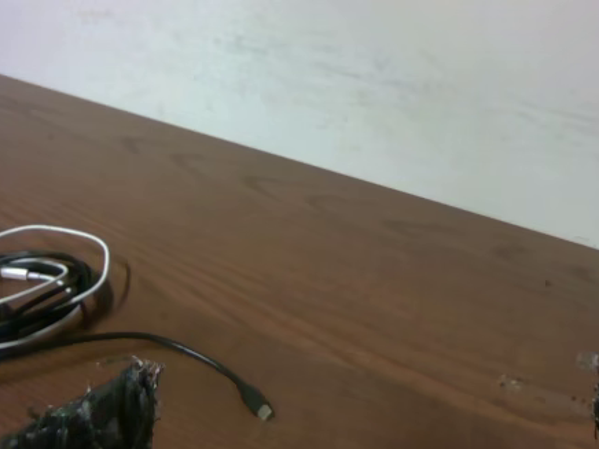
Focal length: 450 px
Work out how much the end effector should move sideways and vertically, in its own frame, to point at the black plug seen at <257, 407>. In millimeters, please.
Move 71 millimeters left and 143 millimeters down.
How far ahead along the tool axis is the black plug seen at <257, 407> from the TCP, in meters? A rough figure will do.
That'd be 0.15 meters.
